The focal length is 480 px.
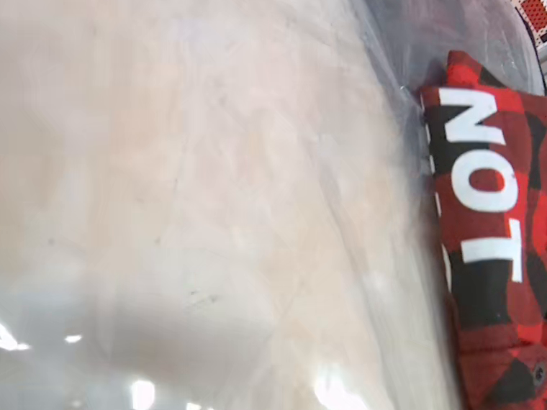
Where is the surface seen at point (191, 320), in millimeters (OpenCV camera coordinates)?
(-24, 32, 139)

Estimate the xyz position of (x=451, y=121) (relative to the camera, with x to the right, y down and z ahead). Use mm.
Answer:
(98, -41, 272)

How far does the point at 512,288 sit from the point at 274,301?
145 mm

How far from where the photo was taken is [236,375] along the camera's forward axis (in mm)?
143

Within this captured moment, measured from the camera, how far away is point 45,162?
12.4 centimetres

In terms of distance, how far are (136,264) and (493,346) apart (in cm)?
18.7

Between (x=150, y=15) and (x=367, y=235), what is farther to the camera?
(x=367, y=235)

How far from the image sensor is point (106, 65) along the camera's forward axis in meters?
0.149

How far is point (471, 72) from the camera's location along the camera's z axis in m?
0.307

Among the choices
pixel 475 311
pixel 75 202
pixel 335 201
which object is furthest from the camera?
pixel 475 311

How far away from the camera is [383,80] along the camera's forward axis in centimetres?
30.0

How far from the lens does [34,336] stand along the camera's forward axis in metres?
0.107

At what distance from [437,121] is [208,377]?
0.198m

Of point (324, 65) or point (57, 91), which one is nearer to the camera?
point (57, 91)

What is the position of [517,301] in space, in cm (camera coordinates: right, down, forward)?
(12.6, 4.7, 24.4)

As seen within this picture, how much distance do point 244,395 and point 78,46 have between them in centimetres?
10.7

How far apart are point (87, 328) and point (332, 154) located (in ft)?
0.461

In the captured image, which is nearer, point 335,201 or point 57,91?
point 57,91

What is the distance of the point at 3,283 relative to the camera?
10.7 centimetres

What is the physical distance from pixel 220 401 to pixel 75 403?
4.3cm

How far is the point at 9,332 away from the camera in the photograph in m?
0.104

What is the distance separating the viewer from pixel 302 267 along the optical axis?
0.182m

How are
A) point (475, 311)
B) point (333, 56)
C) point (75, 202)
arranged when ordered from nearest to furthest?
point (75, 202) < point (475, 311) < point (333, 56)
